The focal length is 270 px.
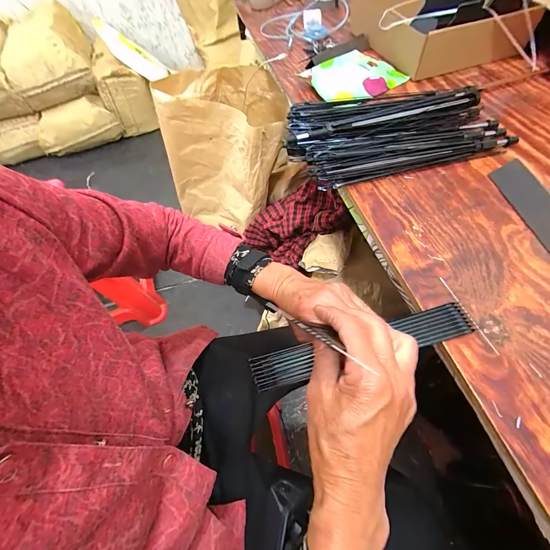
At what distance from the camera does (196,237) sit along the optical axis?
1.251 feet

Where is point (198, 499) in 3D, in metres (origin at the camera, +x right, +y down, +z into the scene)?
(-0.077, 0.230, 0.290)

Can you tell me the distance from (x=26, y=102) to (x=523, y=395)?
288.0cm

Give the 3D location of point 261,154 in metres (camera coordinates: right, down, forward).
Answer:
(-0.031, -0.309, 0.679)

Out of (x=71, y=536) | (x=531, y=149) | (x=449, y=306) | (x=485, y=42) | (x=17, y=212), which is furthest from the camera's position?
(x=485, y=42)

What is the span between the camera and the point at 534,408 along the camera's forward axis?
0.802 ft

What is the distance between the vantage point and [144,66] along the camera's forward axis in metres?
2.032

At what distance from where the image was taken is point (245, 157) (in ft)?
2.308

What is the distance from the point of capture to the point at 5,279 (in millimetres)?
202

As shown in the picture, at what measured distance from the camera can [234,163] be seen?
2.550ft

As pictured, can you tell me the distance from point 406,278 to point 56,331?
14.00 inches

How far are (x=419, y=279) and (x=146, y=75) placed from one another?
2589 mm

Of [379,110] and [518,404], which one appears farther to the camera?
[379,110]

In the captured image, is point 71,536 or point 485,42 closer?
point 71,536

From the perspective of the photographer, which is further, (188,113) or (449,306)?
(188,113)

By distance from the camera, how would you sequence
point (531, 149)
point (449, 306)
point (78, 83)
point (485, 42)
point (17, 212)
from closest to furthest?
point (17, 212), point (449, 306), point (531, 149), point (485, 42), point (78, 83)

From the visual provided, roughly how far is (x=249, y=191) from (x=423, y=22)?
1.777 ft

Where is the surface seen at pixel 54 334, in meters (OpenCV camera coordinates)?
(-0.175, 0.046, 0.226)

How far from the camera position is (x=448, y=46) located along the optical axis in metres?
0.551

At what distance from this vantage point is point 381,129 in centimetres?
43.0

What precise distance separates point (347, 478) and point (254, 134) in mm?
643

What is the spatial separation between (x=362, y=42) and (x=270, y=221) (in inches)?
19.94

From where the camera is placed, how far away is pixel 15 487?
0.533ft
